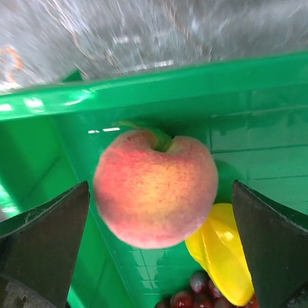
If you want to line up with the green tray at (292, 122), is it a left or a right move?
right
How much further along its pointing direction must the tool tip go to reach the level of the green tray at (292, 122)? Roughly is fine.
0.04 m
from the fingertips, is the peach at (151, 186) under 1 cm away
no
